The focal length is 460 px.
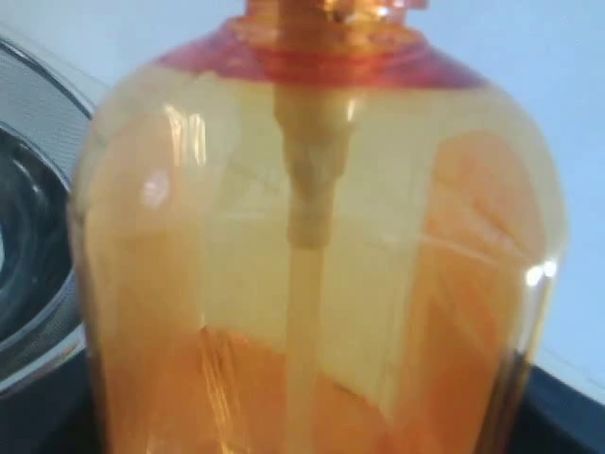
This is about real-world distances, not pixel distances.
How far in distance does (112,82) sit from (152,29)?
6.7 cm

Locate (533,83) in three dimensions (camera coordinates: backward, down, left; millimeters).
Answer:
(-391, -102, -193)

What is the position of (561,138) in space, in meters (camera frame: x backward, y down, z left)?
(-0.411, -0.059, -0.227)

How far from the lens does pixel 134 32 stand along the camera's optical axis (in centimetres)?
41.8

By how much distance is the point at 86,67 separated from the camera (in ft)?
1.436

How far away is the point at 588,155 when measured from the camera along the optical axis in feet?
1.367

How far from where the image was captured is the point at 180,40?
1.371 ft

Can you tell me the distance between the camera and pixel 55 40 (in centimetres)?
42.4

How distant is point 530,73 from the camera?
38.7cm

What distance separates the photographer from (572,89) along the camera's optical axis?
390mm

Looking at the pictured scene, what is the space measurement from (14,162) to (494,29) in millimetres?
350

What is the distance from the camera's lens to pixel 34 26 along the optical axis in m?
0.418

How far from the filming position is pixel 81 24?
16.40 inches

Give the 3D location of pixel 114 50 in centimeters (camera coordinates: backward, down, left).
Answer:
(-42.8, -14.1, 16.9)

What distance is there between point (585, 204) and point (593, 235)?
3.3cm
